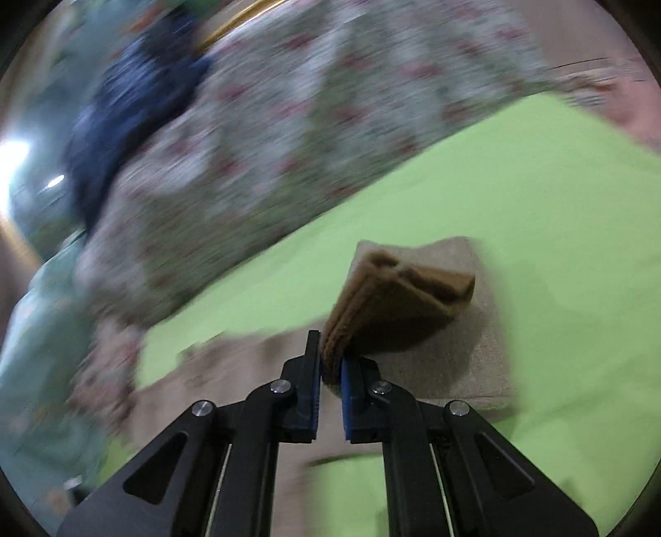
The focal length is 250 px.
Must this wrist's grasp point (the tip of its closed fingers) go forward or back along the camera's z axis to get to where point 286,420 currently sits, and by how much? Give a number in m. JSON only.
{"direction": "back", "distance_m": 0.064}

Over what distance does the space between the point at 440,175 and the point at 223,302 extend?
408 millimetres

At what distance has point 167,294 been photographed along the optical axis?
56.3 centimetres

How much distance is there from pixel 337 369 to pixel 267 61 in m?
0.487

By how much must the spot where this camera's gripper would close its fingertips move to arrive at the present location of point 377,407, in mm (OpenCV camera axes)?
(14, 5, -59)

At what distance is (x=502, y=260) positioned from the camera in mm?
173

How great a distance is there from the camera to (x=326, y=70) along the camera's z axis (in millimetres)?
332

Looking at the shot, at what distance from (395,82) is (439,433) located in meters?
0.469

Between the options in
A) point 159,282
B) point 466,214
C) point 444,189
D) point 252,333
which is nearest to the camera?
point 466,214

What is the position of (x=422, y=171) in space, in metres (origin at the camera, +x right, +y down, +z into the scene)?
(0.133, -0.144, 0.319)

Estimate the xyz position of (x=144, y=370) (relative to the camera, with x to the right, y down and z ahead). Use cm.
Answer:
(-46.3, 24.3, 49.0)

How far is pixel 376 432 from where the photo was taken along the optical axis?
6.3cm

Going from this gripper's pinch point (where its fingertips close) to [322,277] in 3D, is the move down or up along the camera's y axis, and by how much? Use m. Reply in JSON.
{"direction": "up", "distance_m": 0.033}

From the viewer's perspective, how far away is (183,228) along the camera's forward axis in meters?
0.452

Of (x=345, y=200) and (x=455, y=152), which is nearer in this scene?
(x=455, y=152)

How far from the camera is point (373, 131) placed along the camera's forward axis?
378mm

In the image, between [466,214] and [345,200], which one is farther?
[345,200]

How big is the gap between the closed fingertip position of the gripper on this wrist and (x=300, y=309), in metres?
0.181

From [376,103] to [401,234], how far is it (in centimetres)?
25.5

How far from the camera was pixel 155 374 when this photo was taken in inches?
17.55

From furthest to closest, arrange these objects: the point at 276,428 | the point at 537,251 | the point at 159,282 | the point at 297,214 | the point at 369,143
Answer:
1. the point at 159,282
2. the point at 297,214
3. the point at 369,143
4. the point at 537,251
5. the point at 276,428

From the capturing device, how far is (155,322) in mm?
610

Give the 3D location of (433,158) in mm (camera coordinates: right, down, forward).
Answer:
(153, -167, 319)

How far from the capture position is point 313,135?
38.4 cm

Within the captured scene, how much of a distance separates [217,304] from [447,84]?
0.582 metres

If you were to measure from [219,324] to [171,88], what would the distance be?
49.1 cm

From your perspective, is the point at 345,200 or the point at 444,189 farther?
the point at 345,200
